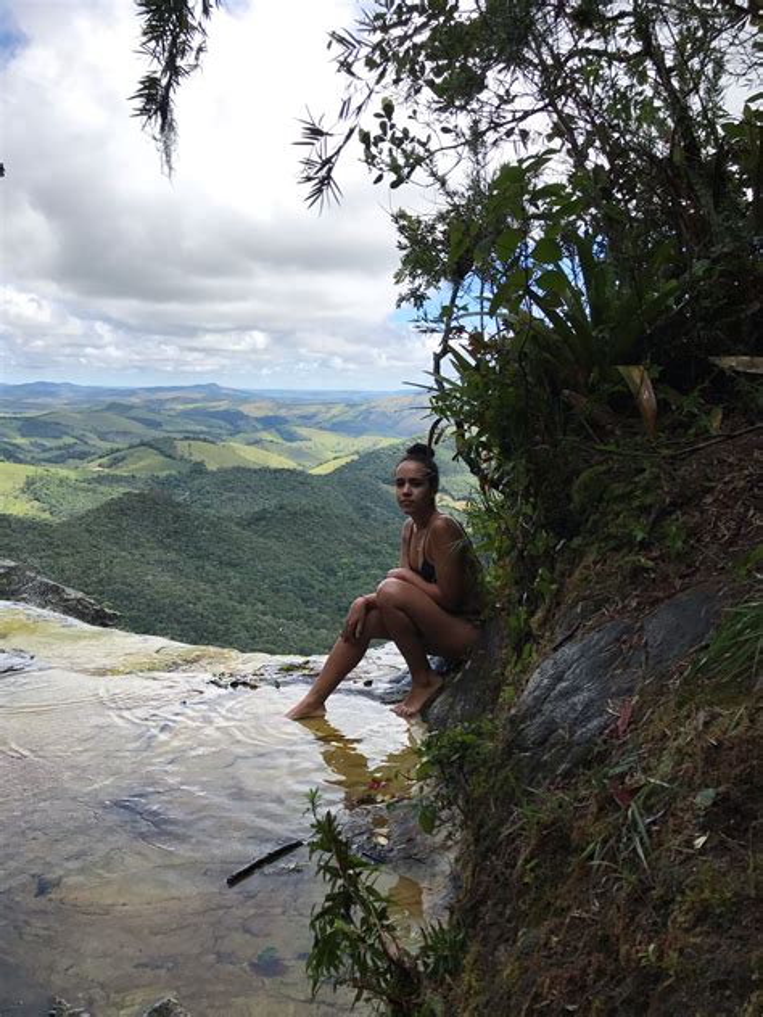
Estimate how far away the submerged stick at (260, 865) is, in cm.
332.6
